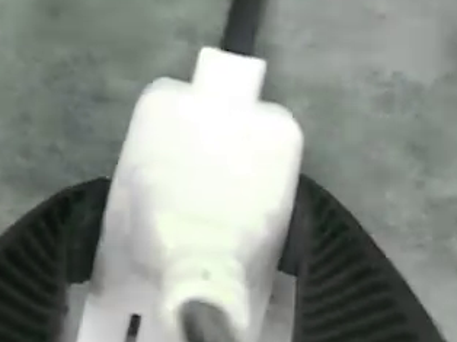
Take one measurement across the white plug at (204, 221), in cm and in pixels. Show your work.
Actual size ≈ 3.2 cm
Endpoints: (108, 199), (283, 239)
Apparent size = √((283 − 108)² + (239 − 199)²) = 180 px
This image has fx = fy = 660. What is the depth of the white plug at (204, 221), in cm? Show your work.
Depth = focal length × actual size ÷ apparent size = 660 × 3.2 ÷ 180 = 11.7 cm
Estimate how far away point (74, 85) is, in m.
0.127
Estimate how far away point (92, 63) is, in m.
0.126
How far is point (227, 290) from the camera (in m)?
0.102
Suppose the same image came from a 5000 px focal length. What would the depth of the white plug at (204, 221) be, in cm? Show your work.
Depth = focal length × actual size ÷ apparent size = 5000 × 3.2 ÷ 180 = 88.9 cm
